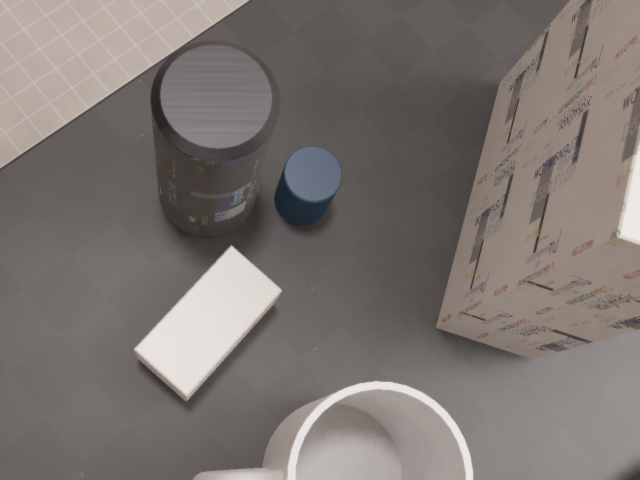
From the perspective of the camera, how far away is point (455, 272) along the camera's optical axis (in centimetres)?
48.0

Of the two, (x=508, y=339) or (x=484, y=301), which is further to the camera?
(x=508, y=339)

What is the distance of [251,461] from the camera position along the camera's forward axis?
0.452 meters

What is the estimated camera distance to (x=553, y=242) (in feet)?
1.116

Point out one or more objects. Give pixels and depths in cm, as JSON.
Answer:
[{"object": "can", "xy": [212, 134], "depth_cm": 35.0}]

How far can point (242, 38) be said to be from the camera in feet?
1.665

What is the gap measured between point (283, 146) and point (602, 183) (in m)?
0.224

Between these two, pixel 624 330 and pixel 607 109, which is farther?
pixel 624 330

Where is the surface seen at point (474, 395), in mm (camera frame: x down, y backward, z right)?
(85, -478, 85)

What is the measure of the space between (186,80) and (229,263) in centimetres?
11.1

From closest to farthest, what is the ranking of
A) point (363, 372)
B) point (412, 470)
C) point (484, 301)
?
1. point (484, 301)
2. point (412, 470)
3. point (363, 372)

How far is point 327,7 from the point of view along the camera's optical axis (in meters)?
0.521

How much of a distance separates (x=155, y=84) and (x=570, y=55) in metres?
0.188

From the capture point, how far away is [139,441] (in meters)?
0.446

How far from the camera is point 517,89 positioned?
0.477 meters

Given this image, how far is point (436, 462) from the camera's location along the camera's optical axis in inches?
15.51

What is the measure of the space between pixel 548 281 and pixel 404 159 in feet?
0.574

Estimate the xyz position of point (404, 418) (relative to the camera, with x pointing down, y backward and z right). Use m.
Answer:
(0.084, -0.411, 0.040)
